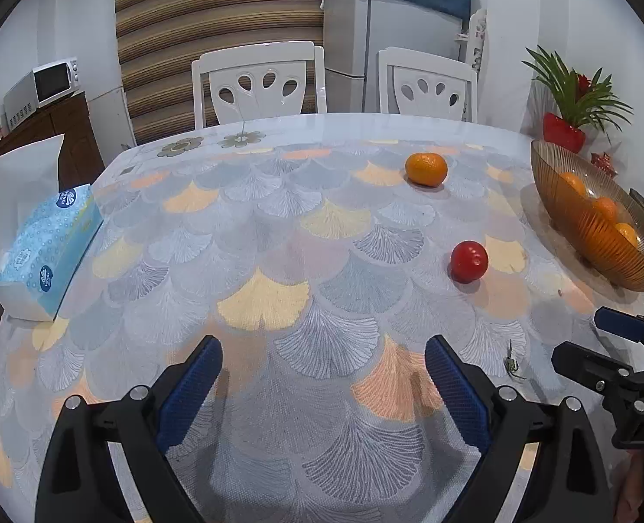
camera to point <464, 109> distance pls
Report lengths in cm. It's 71.4 cm away.
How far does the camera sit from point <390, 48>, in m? 0.572 m or so.
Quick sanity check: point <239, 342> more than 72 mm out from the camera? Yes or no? yes
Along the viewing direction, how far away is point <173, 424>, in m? 0.062 m, roughly.
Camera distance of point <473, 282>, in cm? Depth: 17.1 cm.
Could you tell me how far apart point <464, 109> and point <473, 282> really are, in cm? I get 85.2 cm.
